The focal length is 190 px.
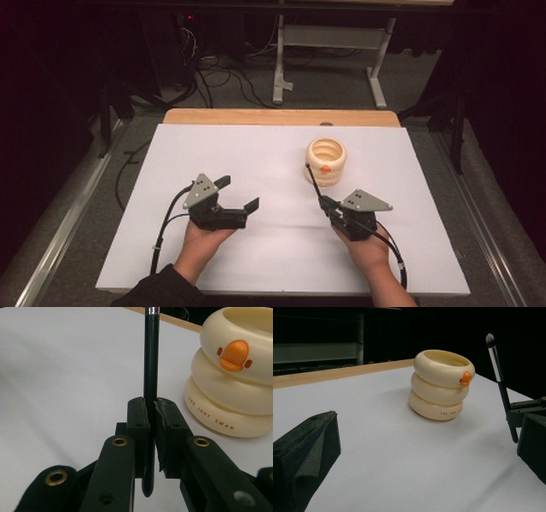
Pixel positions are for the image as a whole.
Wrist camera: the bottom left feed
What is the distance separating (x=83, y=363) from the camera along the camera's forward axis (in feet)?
0.90

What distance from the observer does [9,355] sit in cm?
27.7

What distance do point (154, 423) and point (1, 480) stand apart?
0.446 feet

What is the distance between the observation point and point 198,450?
0.217 feet

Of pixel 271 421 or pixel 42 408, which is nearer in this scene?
pixel 271 421

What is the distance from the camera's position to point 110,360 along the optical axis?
0.930 feet

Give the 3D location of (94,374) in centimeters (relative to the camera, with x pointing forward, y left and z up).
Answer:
(25.5, 5.8, 4.9)

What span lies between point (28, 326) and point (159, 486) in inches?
14.99

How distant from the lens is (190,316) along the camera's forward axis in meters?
1.77

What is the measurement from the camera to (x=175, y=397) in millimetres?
228

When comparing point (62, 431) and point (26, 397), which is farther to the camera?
point (26, 397)

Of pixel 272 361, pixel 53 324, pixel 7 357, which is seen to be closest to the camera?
pixel 272 361

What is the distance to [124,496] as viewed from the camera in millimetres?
48

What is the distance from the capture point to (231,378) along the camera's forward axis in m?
0.15

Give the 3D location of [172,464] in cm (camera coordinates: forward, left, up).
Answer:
(7.8, -1.5, -2.3)

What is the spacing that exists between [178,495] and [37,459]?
12.3cm

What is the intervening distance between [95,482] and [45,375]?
23.3 centimetres
